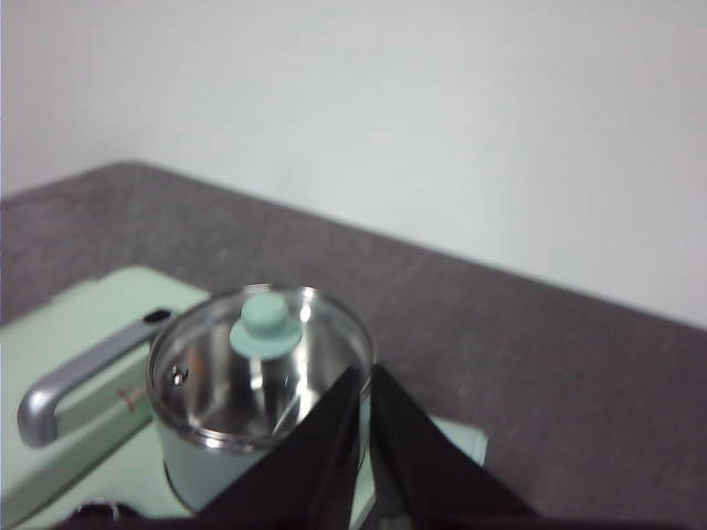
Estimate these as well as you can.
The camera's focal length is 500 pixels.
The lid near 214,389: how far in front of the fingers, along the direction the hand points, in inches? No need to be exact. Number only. 8
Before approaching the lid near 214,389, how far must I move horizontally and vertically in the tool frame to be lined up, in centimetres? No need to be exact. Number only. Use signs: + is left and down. [11, 15]
